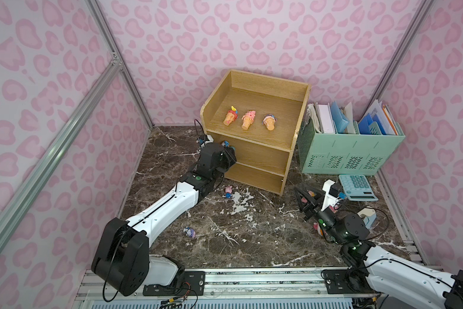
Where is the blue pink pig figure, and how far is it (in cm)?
(228, 189), 95.3 cm
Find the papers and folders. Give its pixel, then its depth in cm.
(329, 118), 88.1 cm
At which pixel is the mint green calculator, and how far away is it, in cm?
(357, 187), 96.2 cm
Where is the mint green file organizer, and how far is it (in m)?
(320, 153), 0.909 m
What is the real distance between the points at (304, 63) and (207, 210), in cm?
78.0
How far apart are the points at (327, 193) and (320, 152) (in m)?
0.283
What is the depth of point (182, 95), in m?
1.131
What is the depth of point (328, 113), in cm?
90.1
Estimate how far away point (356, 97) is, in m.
1.153
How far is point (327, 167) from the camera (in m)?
0.987
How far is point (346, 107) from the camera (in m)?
0.967
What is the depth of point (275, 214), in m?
0.910
